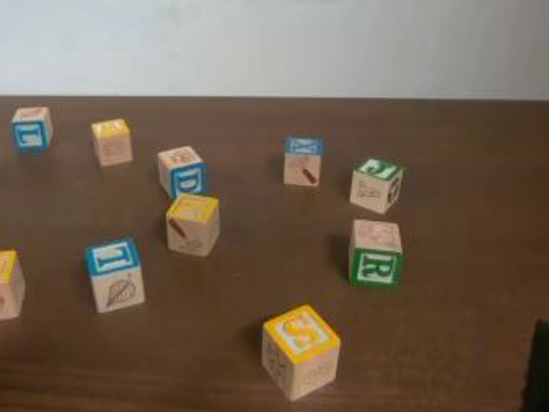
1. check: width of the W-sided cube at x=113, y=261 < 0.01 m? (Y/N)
N
